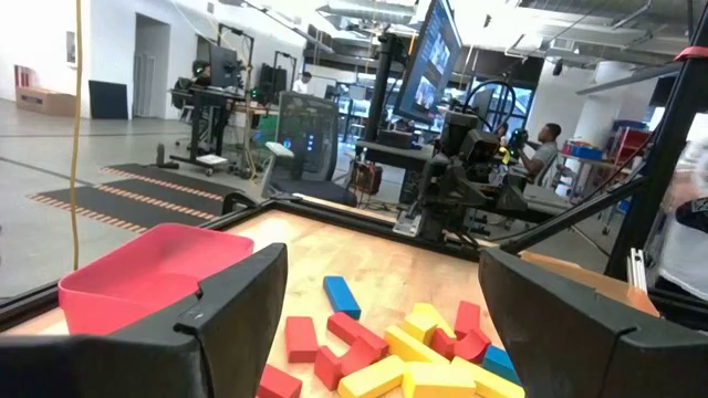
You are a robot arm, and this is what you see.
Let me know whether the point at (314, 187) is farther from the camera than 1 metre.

yep

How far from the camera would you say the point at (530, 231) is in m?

Maybe 0.73 metres.

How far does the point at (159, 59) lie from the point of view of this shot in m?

Close to 5.62 metres.

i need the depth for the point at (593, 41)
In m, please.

It's 5.00 metres away.

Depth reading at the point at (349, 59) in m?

Roughly 5.16 metres from the viewpoint.

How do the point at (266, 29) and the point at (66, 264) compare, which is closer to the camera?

The point at (66, 264), by the look of it.

